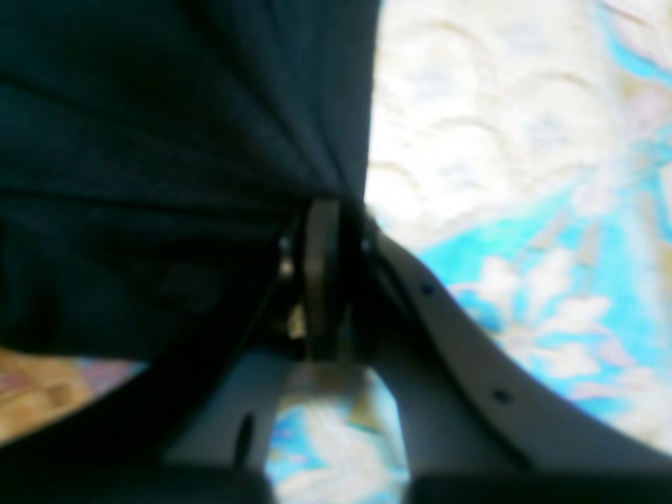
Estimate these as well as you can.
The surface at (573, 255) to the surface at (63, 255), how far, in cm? About 15.1 centimeters.
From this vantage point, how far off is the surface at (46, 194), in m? The camera is 0.103 meters from the surface at (46, 194).
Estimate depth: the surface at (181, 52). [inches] The camera is 3.8 inches from the surface at (181, 52).
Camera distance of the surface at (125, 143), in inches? About 4.0 inches.
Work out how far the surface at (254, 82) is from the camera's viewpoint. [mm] The depth is 98 millimeters.
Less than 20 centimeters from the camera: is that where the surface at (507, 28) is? yes
